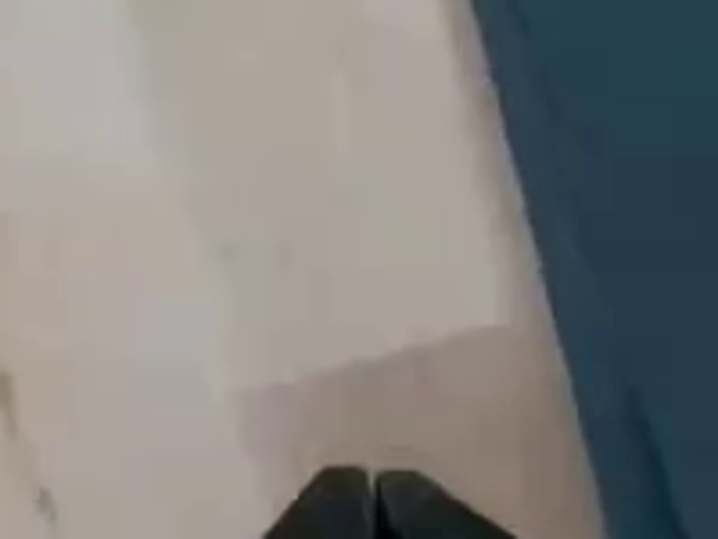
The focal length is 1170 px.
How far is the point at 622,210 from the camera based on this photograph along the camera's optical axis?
156 millimetres

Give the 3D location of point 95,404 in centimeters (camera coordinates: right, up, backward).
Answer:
(-4.0, -2.0, -17.1)

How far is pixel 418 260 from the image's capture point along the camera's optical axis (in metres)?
0.162

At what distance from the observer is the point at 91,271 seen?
17.4 centimetres

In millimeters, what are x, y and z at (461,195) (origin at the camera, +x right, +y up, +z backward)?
(13, 10, -162)

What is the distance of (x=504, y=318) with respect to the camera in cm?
15.9

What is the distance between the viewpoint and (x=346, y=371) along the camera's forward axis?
0.163 m

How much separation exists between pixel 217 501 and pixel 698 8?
9.3 centimetres

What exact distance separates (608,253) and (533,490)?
0.033 metres

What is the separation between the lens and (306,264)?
166 millimetres

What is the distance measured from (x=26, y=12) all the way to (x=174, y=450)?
0.236 ft

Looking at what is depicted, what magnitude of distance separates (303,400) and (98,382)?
0.105 ft

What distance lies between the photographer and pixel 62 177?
176mm

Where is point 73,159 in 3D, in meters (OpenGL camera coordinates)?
(-0.044, 0.016, -0.176)

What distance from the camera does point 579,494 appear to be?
6.06 inches

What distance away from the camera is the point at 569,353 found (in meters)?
0.156

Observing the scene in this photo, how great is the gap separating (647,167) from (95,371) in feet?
0.273
